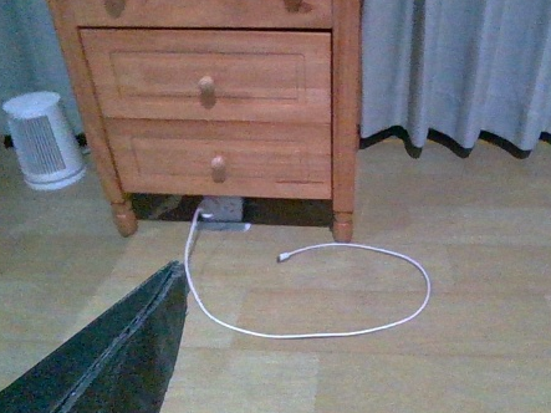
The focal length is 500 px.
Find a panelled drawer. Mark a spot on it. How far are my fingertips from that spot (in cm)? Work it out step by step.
Where the fingertips would meet: pixel (383, 281), depth ~ 10.0 cm
Panelled drawer: pixel (152, 74), depth ~ 77.8 cm
Forward = object depth - fingertip depth = 77.8 - 10.0 = 67.8 cm
Right of the fingertips ~ -31.1 cm
Down from the fingertips ~ -17.4 cm
Straight-line distance = sqrt(forward**2 + right**2 + down**2) = sqrt(67.8**2 + (-31.1)**2 + (-17.4)**2) = 76.6 cm
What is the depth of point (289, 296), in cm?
84.2
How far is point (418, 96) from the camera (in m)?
1.071
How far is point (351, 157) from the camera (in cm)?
82.8
